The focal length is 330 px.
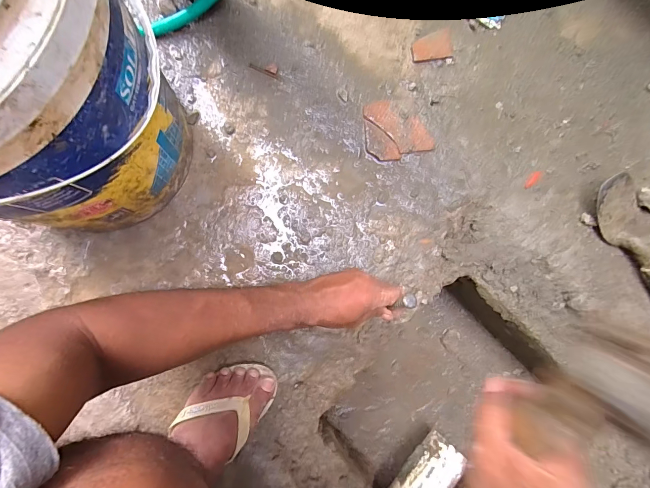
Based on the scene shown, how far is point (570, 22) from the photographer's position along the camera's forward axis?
1.964 ft

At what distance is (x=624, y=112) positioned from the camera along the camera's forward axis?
598 millimetres

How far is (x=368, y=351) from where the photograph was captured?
57.3cm

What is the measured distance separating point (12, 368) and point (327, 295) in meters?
0.280

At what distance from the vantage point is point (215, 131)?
538mm

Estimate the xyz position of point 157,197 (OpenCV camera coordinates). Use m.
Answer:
(-0.240, -0.066, 0.479)

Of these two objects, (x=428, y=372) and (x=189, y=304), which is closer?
(x=189, y=304)

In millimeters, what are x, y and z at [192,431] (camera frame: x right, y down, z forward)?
(-184, 260, 464)

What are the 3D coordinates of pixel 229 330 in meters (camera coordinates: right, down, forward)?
(-0.100, 0.091, 0.349)

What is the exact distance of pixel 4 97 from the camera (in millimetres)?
190

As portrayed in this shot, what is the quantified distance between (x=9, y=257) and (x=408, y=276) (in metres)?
0.613

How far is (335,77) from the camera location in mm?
561

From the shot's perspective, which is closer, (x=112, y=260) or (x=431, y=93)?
(x=112, y=260)

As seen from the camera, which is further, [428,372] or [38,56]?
[428,372]

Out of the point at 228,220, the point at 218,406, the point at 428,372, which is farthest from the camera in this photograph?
the point at 428,372

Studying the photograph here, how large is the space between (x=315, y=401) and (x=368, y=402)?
0.856 feet

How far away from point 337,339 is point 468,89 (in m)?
0.481

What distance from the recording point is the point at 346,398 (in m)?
0.775

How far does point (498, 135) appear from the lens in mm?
582

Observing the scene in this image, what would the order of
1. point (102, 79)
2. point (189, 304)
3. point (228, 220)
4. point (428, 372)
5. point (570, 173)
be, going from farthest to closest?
1. point (428, 372)
2. point (570, 173)
3. point (228, 220)
4. point (189, 304)
5. point (102, 79)

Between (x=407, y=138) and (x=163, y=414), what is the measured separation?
583 millimetres

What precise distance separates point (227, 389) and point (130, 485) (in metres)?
0.369

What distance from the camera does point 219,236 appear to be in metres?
0.529
